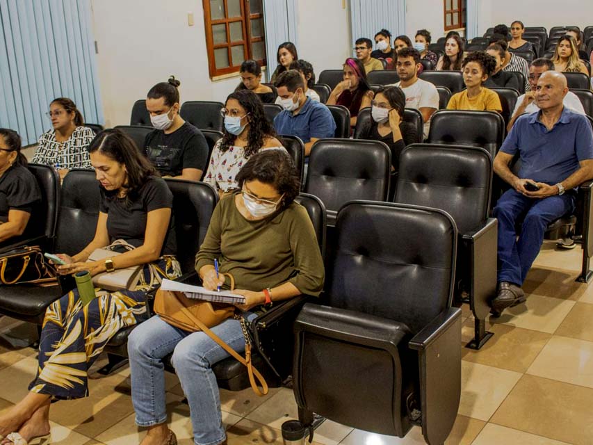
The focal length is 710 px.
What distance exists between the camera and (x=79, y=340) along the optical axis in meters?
2.76

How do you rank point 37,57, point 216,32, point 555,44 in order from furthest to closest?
point 555,44 > point 216,32 > point 37,57

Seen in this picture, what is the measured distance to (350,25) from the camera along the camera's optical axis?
10.7 meters

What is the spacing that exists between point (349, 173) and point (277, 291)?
142cm

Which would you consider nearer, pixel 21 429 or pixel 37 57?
pixel 21 429

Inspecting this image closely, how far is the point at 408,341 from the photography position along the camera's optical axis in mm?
2290

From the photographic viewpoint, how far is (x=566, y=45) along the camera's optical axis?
7042 mm

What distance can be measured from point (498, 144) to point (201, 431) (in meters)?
2.69

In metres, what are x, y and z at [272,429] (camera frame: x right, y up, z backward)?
(-0.10, -0.83, -2.86)

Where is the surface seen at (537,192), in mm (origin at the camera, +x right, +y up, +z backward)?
(1296, 159, -3833)

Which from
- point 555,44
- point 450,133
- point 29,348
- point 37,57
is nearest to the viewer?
point 29,348

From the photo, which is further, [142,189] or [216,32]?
[216,32]

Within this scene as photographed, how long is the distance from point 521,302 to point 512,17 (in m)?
11.9

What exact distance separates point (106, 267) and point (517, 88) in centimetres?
460

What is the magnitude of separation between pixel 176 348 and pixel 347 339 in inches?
26.1

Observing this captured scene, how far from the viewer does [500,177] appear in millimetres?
4108

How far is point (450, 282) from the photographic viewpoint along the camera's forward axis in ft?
8.31

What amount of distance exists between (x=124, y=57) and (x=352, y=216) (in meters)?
5.04

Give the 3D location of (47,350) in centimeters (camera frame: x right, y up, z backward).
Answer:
(-98, -50, -277)

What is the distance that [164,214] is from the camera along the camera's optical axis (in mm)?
3095

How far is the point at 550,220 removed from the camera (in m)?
3.78

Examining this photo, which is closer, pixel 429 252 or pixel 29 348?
pixel 429 252

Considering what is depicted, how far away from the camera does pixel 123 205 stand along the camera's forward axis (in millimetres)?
3191
